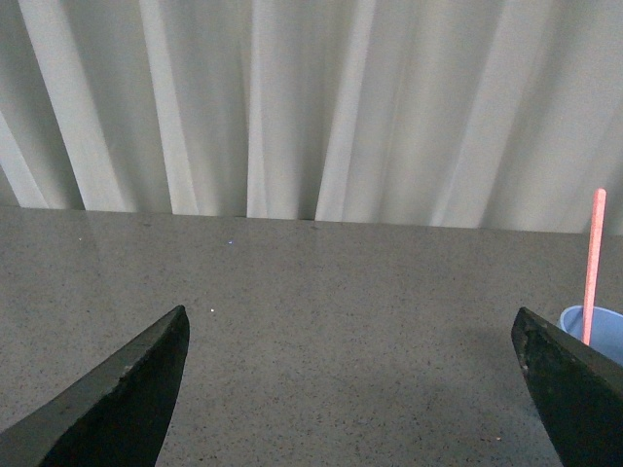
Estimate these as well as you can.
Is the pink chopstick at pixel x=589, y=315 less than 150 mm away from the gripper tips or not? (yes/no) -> no
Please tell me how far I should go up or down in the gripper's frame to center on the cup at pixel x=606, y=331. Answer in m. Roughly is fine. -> 0.18 down
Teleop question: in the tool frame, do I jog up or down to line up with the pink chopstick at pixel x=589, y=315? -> down
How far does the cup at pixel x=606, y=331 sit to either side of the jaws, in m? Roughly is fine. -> 0.26 to the right
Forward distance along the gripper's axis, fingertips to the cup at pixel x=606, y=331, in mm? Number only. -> 185
